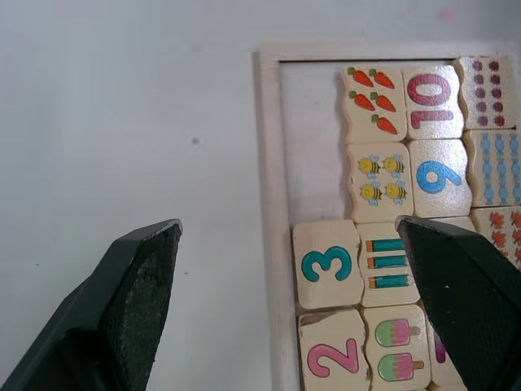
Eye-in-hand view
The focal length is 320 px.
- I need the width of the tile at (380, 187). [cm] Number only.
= 2.8
